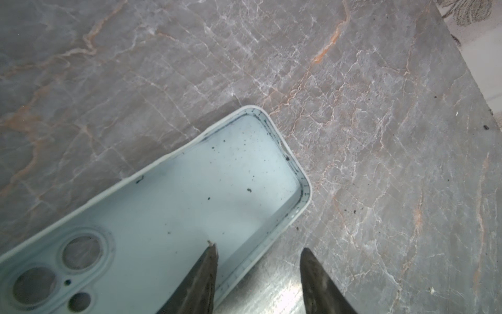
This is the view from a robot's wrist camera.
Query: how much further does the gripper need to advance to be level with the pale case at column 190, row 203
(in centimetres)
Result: 1.6 centimetres in the pointing direction.
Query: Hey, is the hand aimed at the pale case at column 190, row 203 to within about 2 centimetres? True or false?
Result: False
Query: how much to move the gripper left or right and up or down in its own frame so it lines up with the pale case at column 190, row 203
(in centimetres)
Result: Move the gripper 3.6 centimetres to the left and 2.1 centimetres up.
